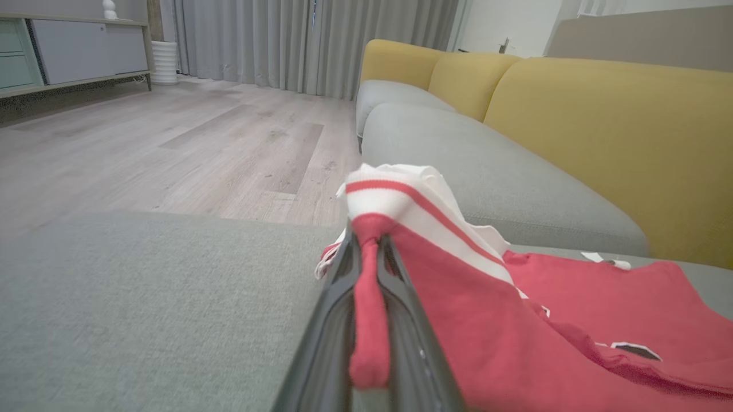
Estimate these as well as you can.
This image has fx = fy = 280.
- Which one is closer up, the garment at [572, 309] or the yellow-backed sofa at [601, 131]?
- the garment
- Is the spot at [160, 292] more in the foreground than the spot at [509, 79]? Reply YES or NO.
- YES
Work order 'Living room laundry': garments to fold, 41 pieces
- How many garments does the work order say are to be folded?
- The work order says 41 pieces are to be folded.
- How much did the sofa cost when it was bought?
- Can't tell from the photo.
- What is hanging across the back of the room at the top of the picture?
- It is a long grey curtain.
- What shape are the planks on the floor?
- Long rectangles.
